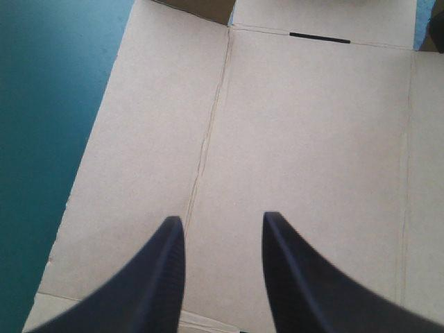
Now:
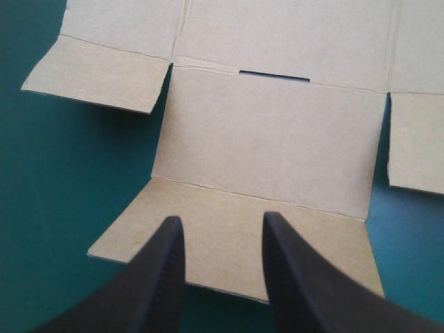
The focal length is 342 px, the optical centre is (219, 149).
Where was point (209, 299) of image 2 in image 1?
out of view
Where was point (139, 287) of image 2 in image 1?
on the gripper
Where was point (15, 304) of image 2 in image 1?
out of view
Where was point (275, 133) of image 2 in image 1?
out of view
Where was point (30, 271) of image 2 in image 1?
out of view
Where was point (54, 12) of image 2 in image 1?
[32, 240]
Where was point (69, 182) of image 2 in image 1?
out of view
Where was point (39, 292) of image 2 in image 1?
out of view
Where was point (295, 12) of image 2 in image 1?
hidden
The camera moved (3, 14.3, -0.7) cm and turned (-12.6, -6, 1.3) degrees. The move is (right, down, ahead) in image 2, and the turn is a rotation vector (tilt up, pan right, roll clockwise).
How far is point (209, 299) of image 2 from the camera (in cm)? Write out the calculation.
Match in image 1: out of view, so can't triangulate
Depth by eye ≈ 27.7 cm
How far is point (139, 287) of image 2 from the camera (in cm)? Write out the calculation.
Match in image 1: it moves with the camera, so can't triangulate
Depth by eye ≈ 7.5 cm
